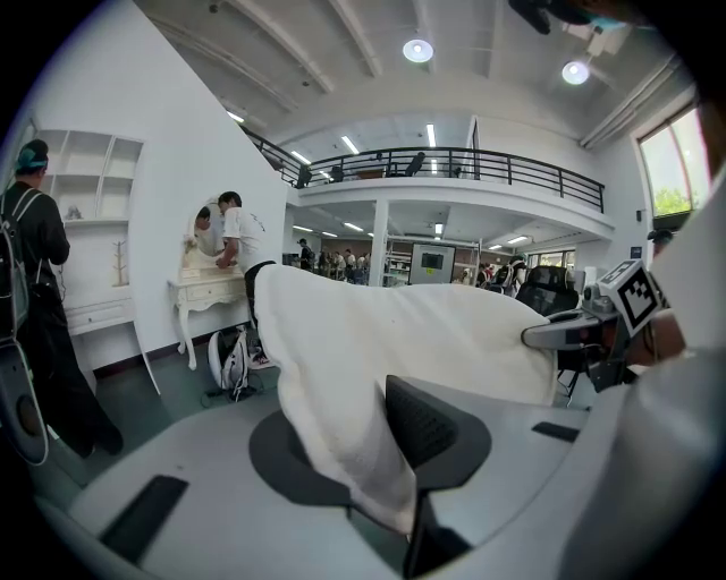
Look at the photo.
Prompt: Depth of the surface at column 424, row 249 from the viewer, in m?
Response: 1.569 meters

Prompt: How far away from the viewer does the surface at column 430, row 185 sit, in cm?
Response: 286.6 centimeters

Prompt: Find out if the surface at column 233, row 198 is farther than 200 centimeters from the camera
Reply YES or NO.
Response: NO

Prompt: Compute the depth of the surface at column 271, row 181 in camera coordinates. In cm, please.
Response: 192.8 centimeters

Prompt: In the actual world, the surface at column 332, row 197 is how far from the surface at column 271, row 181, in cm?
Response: 208.3 centimeters

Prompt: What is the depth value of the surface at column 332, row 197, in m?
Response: 3.796 meters

